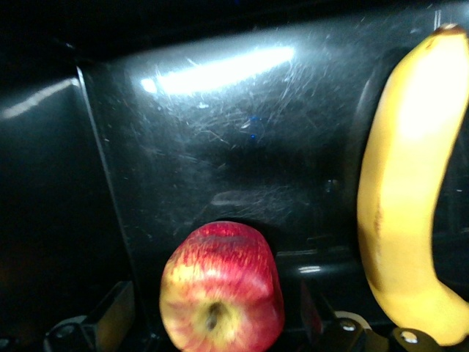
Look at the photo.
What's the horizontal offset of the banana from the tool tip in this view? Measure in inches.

Best guess: 3.9 inches to the right.

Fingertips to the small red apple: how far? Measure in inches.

I estimate 1.1 inches.

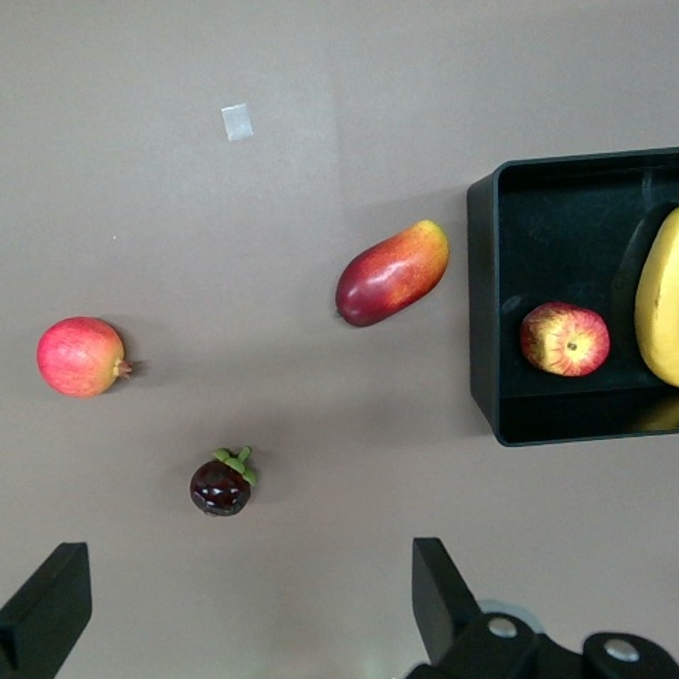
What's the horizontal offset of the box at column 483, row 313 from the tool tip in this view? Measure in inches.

Best guess: 7.4 inches to the right.

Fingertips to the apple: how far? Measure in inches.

I estimate 16.7 inches.

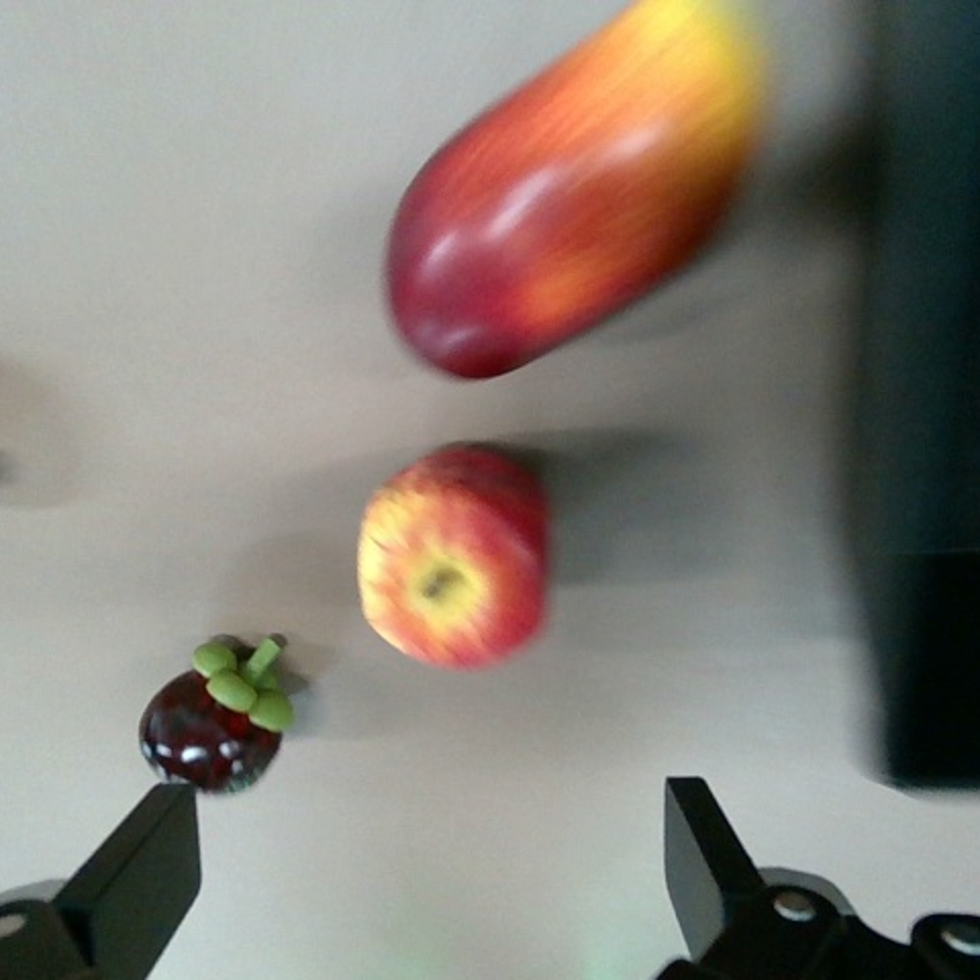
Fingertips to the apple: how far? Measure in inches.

I estimate 3.9 inches.

